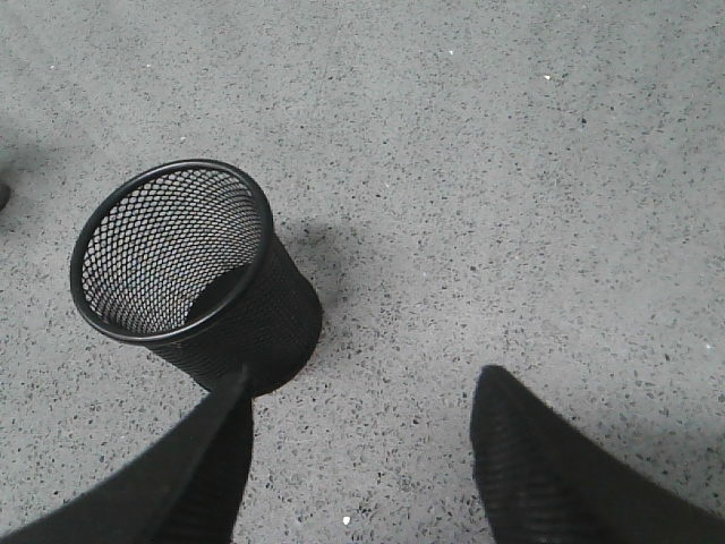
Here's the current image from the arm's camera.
deeper of pixel (197, 302) and pixel (50, 240)	Pixel (50, 240)
deeper of pixel (391, 117) and pixel (315, 466)	Pixel (391, 117)
deeper of pixel (404, 475) and the bucket at (186, 272)	The bucket at (186, 272)
distance pixel (391, 117) to the bucket at (186, 272)	7 in
pixel (408, 249) distance from lens	13 in
pixel (628, 168) z-depth	13 in
